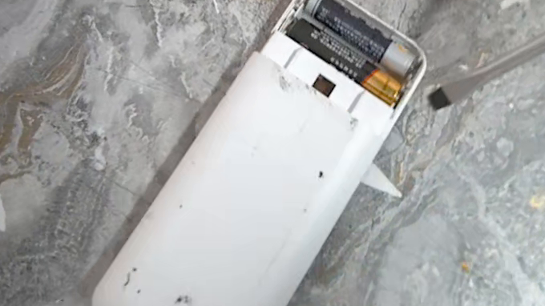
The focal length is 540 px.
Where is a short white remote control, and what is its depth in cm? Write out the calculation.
Location: (248, 209)
Endpoints: (191, 146), (328, 234)
Span in pixels = sqrt((328 - 191)**2 + (234 - 146)**2) = 163 px
Actual span ~ 5.2 cm
Depth = focal length * actual span / span in pixels = 540 * 5.2 / 163 = 17.2 cm
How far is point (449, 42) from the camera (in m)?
0.204
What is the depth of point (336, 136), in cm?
17.8
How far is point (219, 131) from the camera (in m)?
0.178
